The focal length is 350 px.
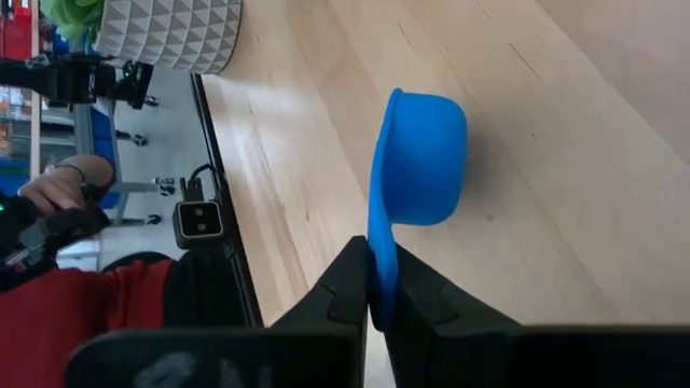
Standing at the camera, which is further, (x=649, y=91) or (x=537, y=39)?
(x=537, y=39)

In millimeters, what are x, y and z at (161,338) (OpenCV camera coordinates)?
(-18, 14, 34)

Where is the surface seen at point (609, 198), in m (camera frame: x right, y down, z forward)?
(0.103, 0.002, 0.136)

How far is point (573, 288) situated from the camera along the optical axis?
145 mm

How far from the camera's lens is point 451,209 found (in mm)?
148

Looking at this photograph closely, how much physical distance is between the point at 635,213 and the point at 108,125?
3709mm

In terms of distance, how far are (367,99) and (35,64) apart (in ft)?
2.169

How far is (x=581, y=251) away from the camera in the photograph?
0.143 meters

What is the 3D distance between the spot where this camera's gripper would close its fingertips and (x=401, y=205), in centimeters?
4.1

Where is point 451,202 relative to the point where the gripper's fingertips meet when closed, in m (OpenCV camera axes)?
(0.033, -0.015, 0.036)

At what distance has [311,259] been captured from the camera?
284mm

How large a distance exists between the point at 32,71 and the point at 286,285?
0.617 meters

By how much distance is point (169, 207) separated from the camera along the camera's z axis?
10.214 ft

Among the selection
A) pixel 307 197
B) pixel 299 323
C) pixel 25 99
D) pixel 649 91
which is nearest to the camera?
pixel 299 323

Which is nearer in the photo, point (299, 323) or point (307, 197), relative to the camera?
point (299, 323)

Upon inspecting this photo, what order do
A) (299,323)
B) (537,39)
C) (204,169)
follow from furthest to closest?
(204,169) → (537,39) → (299,323)

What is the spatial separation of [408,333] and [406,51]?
18.3 centimetres

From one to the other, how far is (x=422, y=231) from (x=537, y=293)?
0.068 m

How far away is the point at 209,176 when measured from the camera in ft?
1.414

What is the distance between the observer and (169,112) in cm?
321.8

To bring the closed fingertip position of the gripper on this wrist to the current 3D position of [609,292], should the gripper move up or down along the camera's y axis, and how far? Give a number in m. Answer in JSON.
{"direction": "down", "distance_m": 0.021}

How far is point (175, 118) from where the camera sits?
3.111 metres

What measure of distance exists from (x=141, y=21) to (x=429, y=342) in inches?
15.38

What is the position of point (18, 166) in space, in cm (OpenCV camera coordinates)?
(-240.4, -19.2, 254.4)

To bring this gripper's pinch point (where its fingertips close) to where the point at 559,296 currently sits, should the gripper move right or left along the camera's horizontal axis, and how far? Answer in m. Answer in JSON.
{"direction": "right", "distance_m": 0.081}

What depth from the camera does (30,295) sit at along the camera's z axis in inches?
21.21

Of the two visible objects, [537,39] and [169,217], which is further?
[169,217]
